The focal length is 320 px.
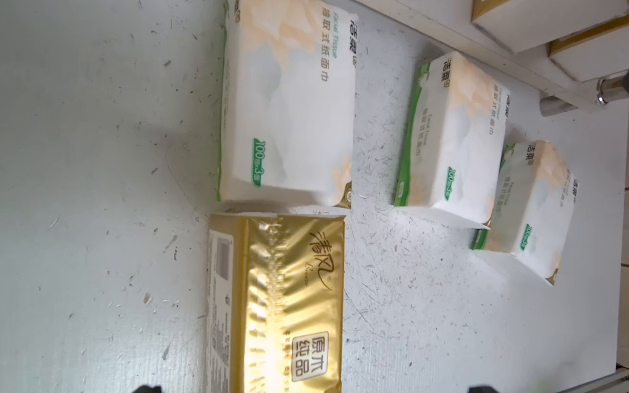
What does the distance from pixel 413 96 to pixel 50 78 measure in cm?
29.6

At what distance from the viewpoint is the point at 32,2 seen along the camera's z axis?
7.64 inches

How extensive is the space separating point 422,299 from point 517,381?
0.214 m

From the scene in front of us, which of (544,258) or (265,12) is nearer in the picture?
(265,12)

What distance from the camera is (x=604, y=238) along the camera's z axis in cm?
52.7

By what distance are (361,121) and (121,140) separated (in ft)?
0.641

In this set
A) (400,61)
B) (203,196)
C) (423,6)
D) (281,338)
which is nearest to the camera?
(281,338)

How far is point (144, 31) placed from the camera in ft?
0.725

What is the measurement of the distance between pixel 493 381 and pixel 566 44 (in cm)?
36.1

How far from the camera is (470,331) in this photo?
36.2 cm

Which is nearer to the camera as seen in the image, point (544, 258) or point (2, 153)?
point (2, 153)

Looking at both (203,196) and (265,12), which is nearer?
(265,12)

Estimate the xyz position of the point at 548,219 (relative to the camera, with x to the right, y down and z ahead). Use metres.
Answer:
(0.258, 0.025, 0.347)

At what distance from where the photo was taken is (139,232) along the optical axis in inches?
8.33

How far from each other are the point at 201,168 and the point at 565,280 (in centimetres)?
53.3

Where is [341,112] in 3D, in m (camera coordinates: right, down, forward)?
(0.019, -0.054, 0.225)

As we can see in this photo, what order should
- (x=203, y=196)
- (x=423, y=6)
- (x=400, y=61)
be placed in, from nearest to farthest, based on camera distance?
(x=203, y=196), (x=423, y=6), (x=400, y=61)

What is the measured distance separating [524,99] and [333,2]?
1.023 feet

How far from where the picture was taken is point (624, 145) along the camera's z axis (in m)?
0.570

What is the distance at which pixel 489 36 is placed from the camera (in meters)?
0.291

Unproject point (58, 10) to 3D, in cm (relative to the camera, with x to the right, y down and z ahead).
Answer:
(-15.4, -10.3, 20.0)

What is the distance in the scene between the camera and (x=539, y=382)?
425 millimetres

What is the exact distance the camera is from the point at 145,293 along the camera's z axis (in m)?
0.211
